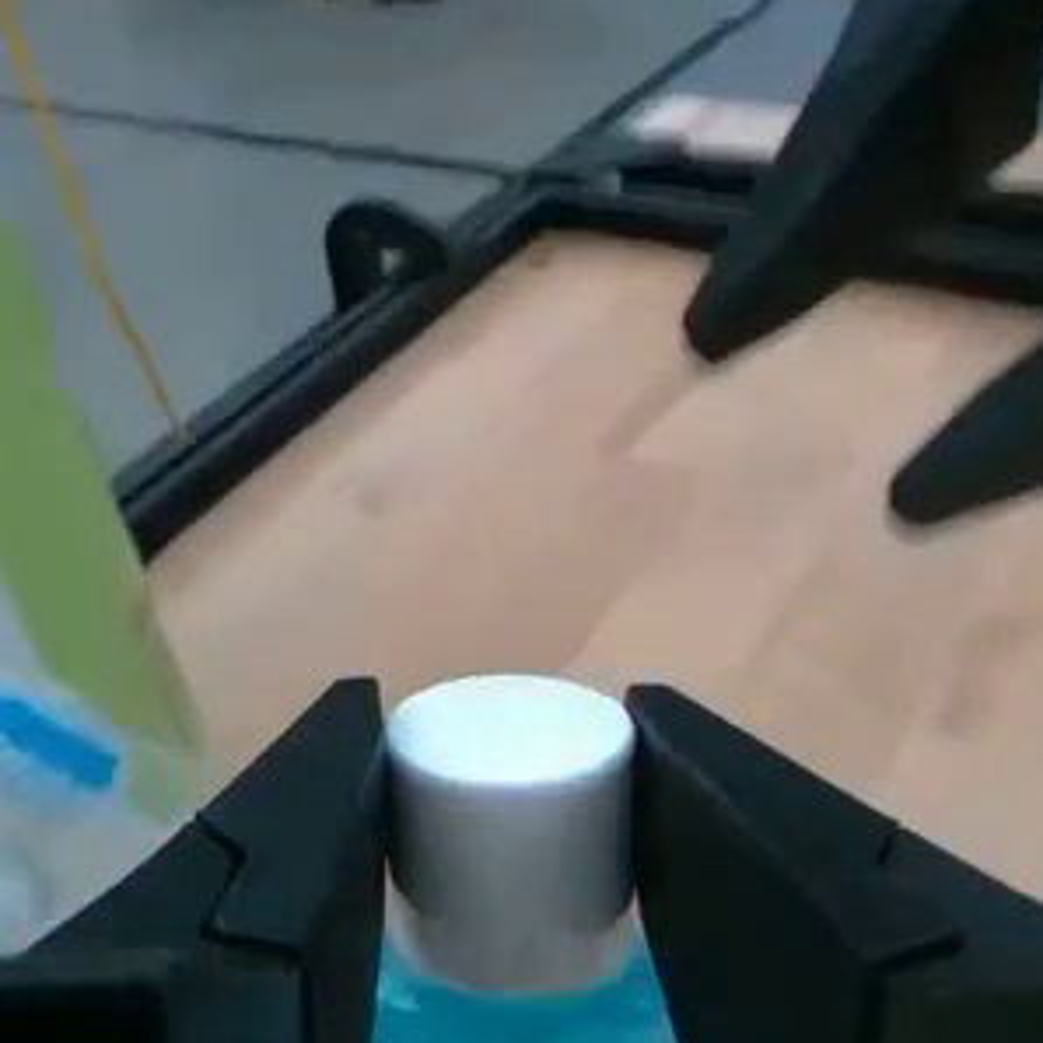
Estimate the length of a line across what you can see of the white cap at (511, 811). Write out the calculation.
Real size ≈ 2.6 cm
Endpoints: (511, 677), (511, 988)
Size in the image = 988 - 677 = 311 px
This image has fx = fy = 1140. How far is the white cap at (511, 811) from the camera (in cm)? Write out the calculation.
Depth = focal length * real size / size in the image = 1140 * 2.6 / 311 = 9.5 cm
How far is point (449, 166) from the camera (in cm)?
283.6
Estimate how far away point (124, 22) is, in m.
4.412
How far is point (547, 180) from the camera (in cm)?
57.0
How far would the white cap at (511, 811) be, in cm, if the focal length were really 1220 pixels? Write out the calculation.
Depth = focal length * real size / size in the image = 1220 * 2.6 / 311 = 10.2 cm
